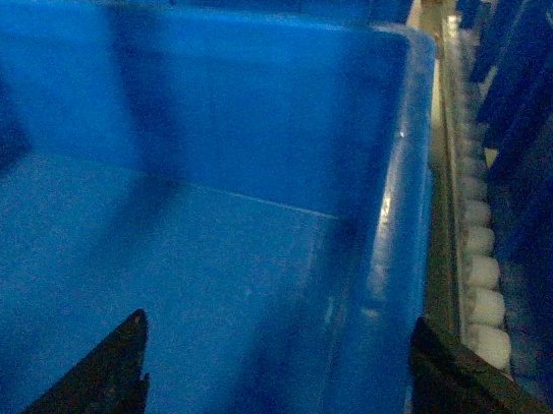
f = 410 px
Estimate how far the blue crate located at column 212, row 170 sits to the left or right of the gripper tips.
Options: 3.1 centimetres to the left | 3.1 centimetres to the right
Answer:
3.1 centimetres to the left
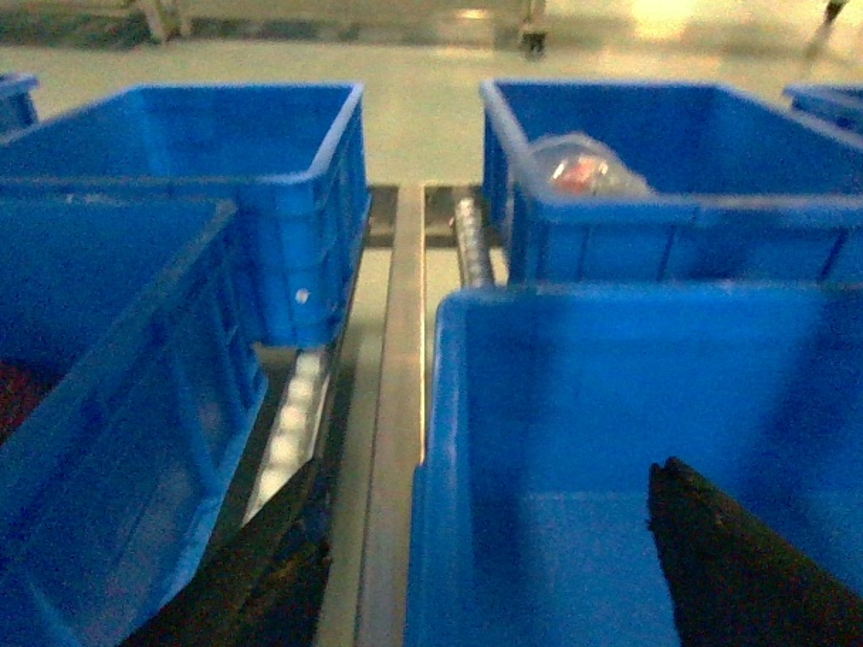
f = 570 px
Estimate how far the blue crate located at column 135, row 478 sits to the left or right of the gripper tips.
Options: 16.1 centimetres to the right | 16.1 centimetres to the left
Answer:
16.1 centimetres to the left
